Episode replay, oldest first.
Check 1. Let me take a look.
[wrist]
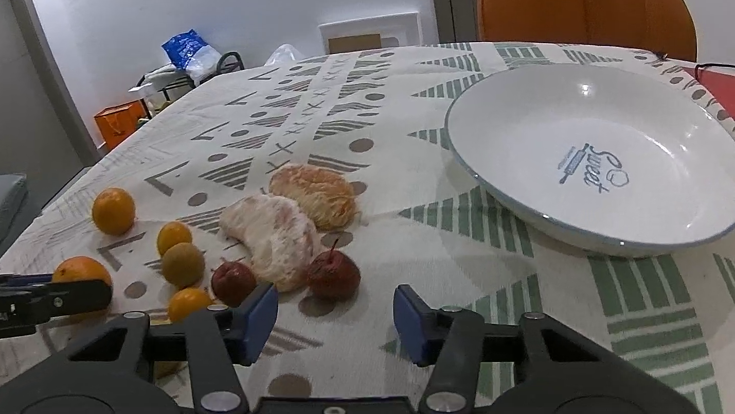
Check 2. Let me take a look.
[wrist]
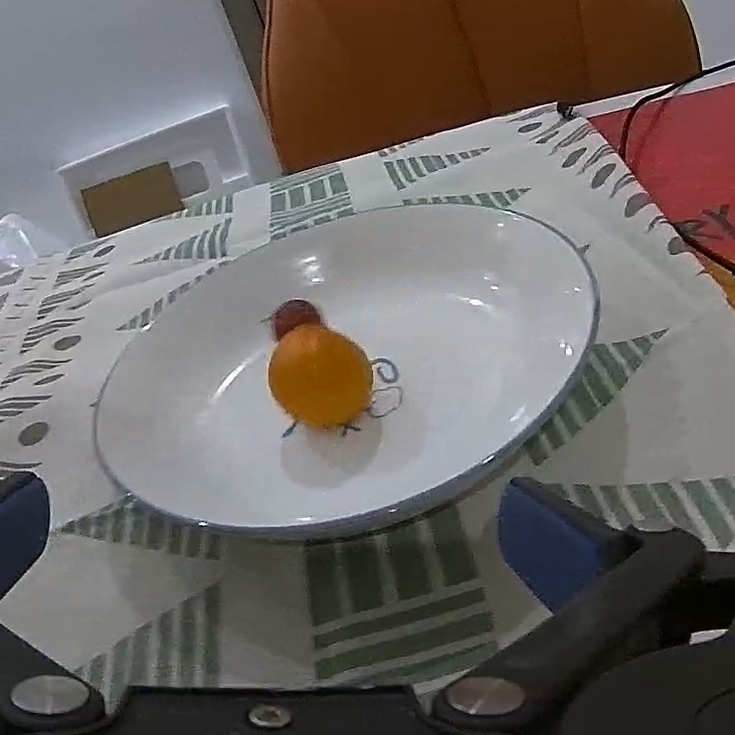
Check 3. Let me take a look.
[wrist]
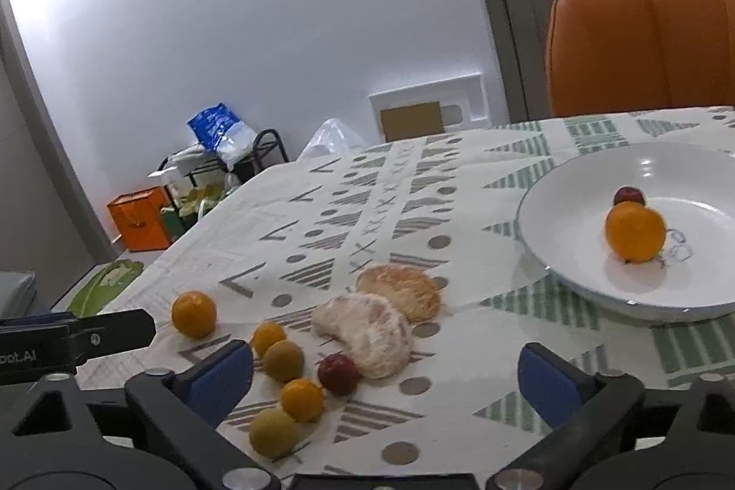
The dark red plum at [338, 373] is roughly 0.027 metres across.
